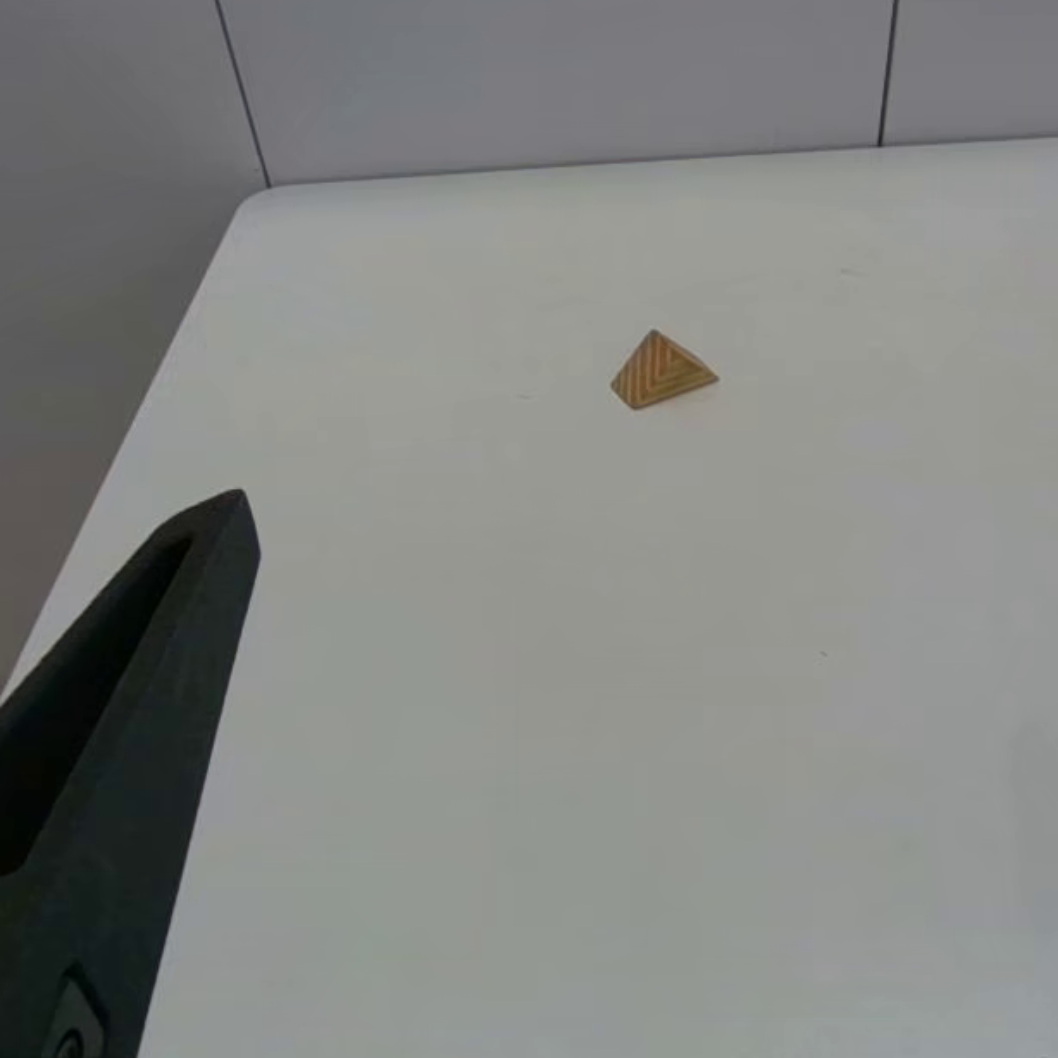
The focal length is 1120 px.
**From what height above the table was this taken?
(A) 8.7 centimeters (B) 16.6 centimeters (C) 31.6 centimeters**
C

